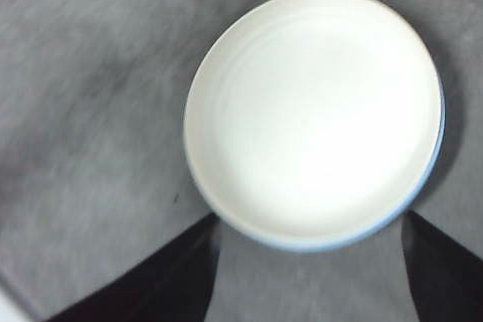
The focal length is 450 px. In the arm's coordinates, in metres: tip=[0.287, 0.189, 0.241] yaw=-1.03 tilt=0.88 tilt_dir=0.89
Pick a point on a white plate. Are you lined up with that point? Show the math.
White plate: at (315, 109)
Spot straight below the gripper: (430, 288)
Gap right in the image ~ -0.074 m
Gap up in the image ~ 0.137 m
Image right, in the arm's axes = (cos(yaw), sin(yaw)) = (cos(-1.03), sin(-1.03)) = (0.515, -0.857)
Image up, in the arm's axes = (-sin(yaw), cos(yaw)) = (0.857, 0.515)
Move = gap right * image right + gap up * image up = -0.074 * (0.515, -0.857) + 0.137 * (0.857, 0.515) = (0.079, 0.134) m
Target = tip + move = (0.287, 0.189) + (0.079, 0.134) = (0.366, 0.323) m
Length of the move = sqrt(0.079**2 + 0.134**2) = 0.156 m
Lined up (within 0.02 m)? 0.156 >= 0.02, so no
